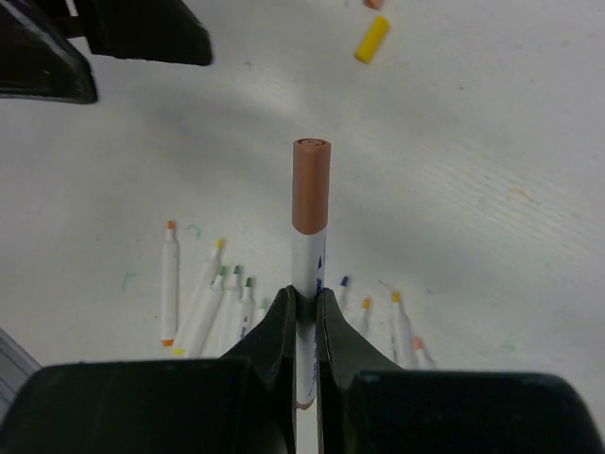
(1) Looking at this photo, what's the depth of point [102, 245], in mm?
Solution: The camera is 362 mm from point [102, 245].
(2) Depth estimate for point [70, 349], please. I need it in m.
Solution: Somewhere near 0.382 m.
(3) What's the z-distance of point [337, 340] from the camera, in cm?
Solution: Point [337, 340] sits about 8.9 cm away.
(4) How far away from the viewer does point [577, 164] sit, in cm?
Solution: 23.3 cm or so.
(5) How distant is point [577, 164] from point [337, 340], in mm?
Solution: Around 228 mm, point to point.
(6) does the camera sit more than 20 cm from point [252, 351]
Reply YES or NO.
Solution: NO
